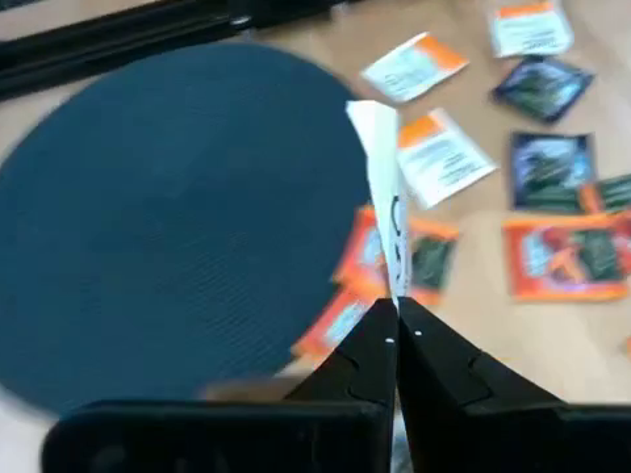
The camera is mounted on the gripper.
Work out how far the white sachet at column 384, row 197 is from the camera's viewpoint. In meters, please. 0.107
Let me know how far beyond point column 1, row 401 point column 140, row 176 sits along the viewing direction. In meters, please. 0.078
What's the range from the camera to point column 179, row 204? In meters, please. 0.380
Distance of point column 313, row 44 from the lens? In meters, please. 0.458
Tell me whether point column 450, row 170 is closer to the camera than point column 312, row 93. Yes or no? yes
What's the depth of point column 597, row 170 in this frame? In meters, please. 0.321
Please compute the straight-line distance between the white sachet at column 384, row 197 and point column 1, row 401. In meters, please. 0.351
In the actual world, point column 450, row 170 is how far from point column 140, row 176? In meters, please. 0.277
